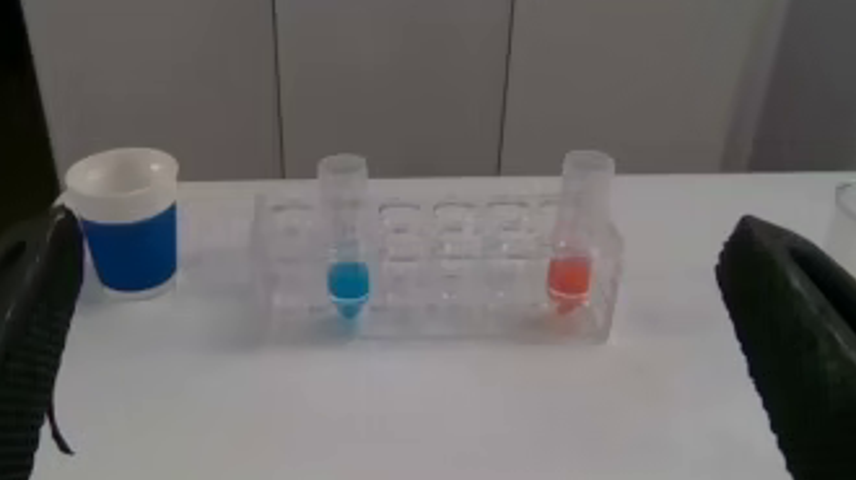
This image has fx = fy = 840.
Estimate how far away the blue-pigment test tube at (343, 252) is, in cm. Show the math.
True size ≈ 10.6 cm
Endpoints: (342, 157), (345, 317)
Apparent size = √((345 - 342)² + (317 - 157)²) = 160 px
Distance = focal length × true size / apparent size = 840 × 10.6 / 160 = 55.6 cm
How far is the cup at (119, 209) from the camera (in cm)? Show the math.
True size ≈ 10.6 cm
Endpoints: (117, 294), (121, 149)
Apparent size = √((121 - 117)² + (294 - 149)²) = 145 px
Distance = focal length × true size / apparent size = 840 × 10.6 / 145 = 61.4 cm
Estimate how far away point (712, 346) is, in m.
0.545
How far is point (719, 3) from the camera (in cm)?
114.2
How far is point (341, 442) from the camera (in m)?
0.484
